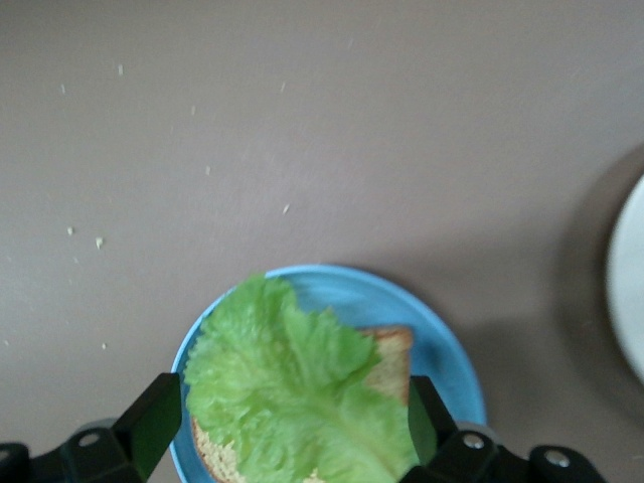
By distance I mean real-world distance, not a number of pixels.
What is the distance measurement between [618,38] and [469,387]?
0.218 meters

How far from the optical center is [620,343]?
0.227 metres

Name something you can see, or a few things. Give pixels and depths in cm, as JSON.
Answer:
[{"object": "ruffled green lettuce leaf", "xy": [293, 386], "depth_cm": 21.9}]

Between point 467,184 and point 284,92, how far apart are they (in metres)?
0.130

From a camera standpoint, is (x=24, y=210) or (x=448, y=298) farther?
(x=24, y=210)

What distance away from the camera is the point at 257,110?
0.837ft

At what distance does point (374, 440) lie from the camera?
21.9 cm

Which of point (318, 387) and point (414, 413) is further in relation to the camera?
point (318, 387)

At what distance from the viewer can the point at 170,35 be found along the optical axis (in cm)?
26.2

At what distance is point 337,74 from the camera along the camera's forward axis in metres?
0.246

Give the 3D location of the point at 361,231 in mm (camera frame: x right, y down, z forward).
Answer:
(24, -7, 248)

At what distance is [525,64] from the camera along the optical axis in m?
0.229

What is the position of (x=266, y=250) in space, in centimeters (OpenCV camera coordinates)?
(-3.9, 0.5, 25.8)

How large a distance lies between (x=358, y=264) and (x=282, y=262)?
5.0 cm

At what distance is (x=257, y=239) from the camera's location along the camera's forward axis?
25.9 cm

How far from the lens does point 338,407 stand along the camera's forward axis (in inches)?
8.64

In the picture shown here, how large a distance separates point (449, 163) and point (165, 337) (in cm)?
22.3

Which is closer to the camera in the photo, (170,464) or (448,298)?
(448,298)
